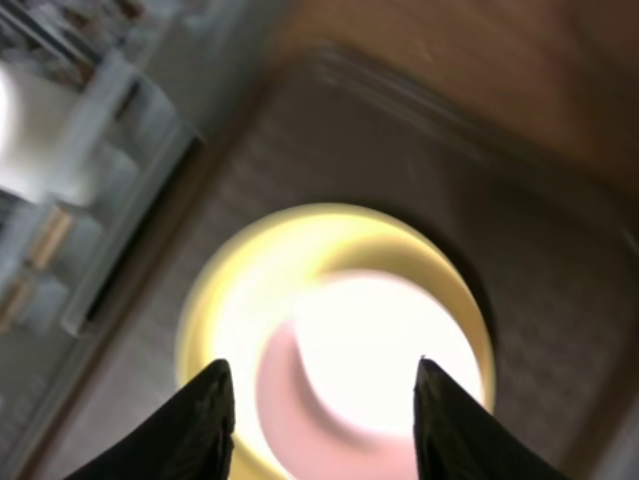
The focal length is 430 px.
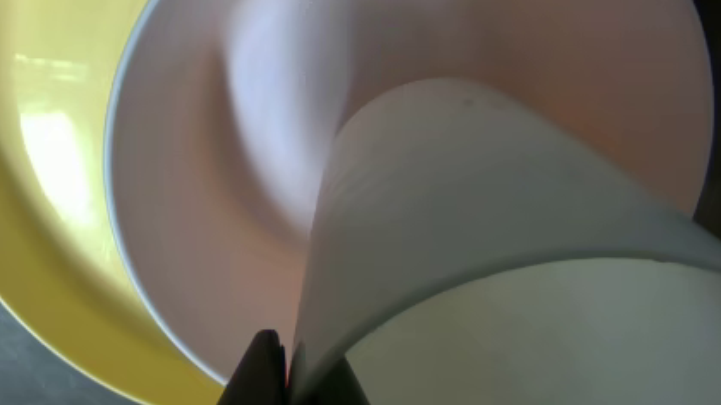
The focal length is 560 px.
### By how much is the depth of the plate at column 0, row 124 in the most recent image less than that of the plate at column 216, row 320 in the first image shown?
14.7 centimetres

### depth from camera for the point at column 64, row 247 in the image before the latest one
22.9 centimetres

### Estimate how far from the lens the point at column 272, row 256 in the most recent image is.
15.1 centimetres

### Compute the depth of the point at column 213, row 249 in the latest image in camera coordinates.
14.1 centimetres

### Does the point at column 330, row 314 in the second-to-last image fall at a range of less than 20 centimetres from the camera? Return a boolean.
false

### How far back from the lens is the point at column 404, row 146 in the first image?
28.6 centimetres

